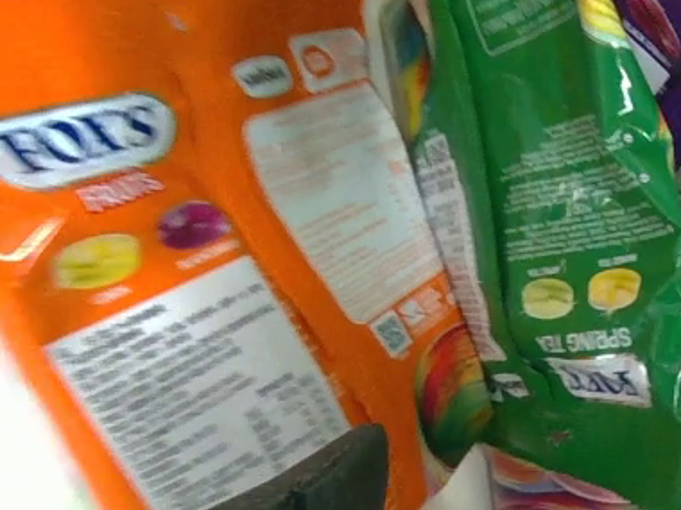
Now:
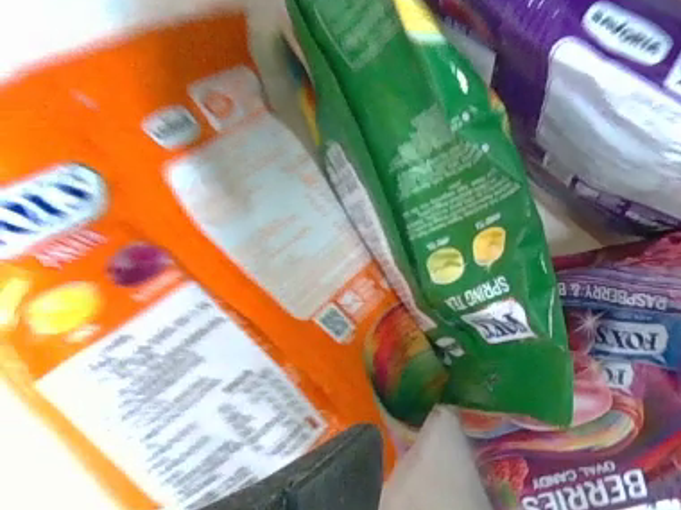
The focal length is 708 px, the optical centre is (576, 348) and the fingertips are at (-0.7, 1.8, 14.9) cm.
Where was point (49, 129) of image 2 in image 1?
[130, 50]
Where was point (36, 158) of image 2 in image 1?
[108, 79]
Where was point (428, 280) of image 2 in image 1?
[518, 309]
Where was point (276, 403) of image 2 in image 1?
[311, 418]
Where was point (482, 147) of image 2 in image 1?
[641, 177]
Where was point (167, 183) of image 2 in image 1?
[244, 138]
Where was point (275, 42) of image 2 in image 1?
[393, 9]
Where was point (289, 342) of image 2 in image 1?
[339, 348]
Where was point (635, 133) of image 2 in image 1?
out of view
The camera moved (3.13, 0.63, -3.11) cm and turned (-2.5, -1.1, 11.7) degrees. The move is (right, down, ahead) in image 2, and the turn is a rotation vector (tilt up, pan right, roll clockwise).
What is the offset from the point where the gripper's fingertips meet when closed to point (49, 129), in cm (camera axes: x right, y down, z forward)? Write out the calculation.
Match in image 1: (130, 50)
Lens distortion: small
Without the rotation = (130, 50) rotated by (2.5, 1.1, -11.7) degrees = (87, 114)
Parallax in x = 87 - 49 = 38 px
Pixels from centre = 87 - 576 = -489 px
Depth = (focal length · move right - pixels from centre · move ahead) / parallax = (708 · 3.13 - (-489) · (-3.11)) / 38 = (2216.04 - 1520.79) / 38 = 695.25 / 38 = 18.3 cm
Right of the camera ≈ -13.8 cm
Down from the camera ≈ -5.8 cm
Offset = (right, down, depth) - fingertips = (-13.8, -5.8, 18.3) - (-0.7, 1.8, 14.9) = (-13.1, -7.6, 3.4) cm
Would the fingertips close on that exact spot? no
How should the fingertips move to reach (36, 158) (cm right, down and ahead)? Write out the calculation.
Match in image 1: (108, 79)
Lens distortion: small
Without the rotation = (108, 79) rotated by (2.5, 1.1, -11.7) degrees = (73, 147)
Parallax in x = 73 - 36 = 37 px
Pixels from centre = 73 - 576 = -503 px
Depth = (focal length · move right - pixels from centre · move ahead) / parallax = (708 · 3.13 - (-503) · (-3.11)) / 37 = (2216.04 - 1564.33) / 37 = 651.71 / 37 = 17.6 cm
Right of the camera ≈ -13.6 cm
Down from the camera ≈ -4.8 cm
Offset = (right, down, depth) - fingertips = (-13.6, -4.8, 17.6) - (-0.7, 1.8, 14.9) = (-12.9, -6.6, 2.7) cm
Would the fingertips close on that exact spot? no
